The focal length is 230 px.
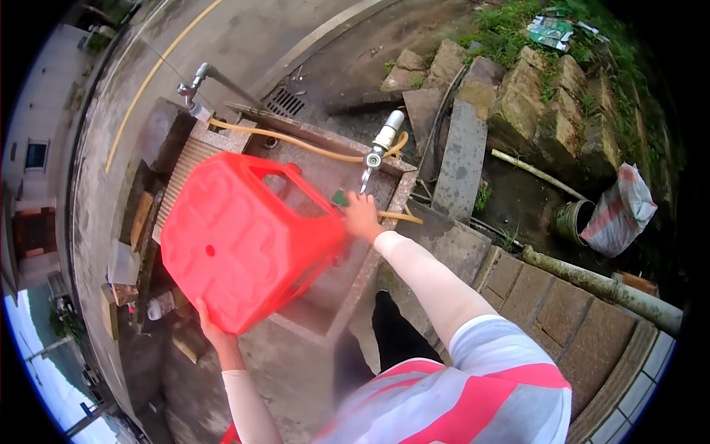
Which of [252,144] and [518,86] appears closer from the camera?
[252,144]

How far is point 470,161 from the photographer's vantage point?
1265mm

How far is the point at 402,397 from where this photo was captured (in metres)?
0.209

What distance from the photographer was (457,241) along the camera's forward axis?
44.34 inches

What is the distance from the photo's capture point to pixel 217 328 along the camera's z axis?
14.05 inches

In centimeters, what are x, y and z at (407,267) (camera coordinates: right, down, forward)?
(10.3, 7.5, 36.7)

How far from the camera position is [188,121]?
641 millimetres

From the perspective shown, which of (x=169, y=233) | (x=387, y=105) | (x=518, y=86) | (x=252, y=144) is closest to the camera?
(x=169, y=233)

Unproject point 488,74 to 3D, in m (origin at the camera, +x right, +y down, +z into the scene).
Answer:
(1.030, -1.067, 1.151)

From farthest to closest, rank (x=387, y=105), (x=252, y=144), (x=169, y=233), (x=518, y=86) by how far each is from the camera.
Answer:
(x=387, y=105) → (x=518, y=86) → (x=252, y=144) → (x=169, y=233)

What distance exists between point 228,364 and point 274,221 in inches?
11.64

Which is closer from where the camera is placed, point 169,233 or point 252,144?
point 169,233

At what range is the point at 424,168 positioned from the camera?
1.477 meters

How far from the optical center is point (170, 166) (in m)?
0.659

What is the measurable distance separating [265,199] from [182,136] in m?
0.625

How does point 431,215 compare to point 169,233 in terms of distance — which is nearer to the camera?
point 169,233

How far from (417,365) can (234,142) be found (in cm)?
82.4

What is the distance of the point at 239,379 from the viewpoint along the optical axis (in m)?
0.313

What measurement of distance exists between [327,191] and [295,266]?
486 mm

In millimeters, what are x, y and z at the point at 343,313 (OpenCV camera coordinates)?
(-8, 263, 622)

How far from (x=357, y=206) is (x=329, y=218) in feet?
0.248

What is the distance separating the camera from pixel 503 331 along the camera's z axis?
182mm

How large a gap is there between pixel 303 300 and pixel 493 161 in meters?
1.496
